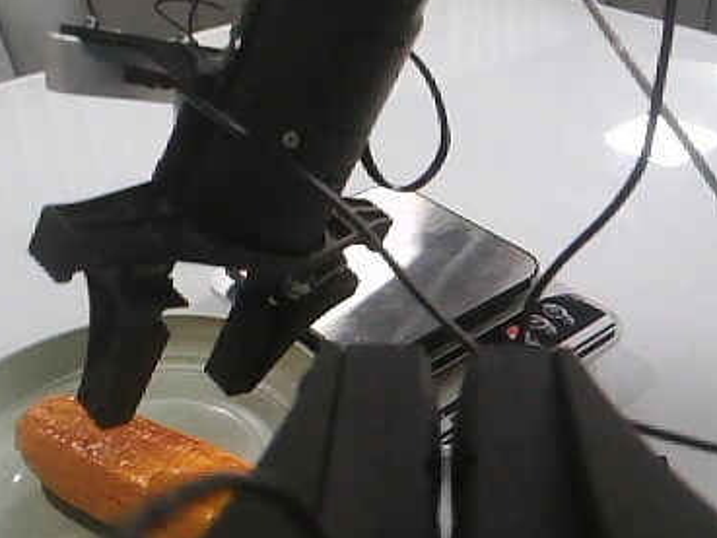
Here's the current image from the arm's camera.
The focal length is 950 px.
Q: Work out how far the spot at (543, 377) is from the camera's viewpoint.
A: ~105 mm
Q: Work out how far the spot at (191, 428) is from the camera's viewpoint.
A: ~481 mm
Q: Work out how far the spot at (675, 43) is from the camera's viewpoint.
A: ~926 mm
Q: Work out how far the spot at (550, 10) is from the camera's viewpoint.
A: ~1027 mm
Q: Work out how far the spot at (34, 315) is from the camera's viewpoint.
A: ~584 mm
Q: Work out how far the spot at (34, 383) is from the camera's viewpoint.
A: ~502 mm
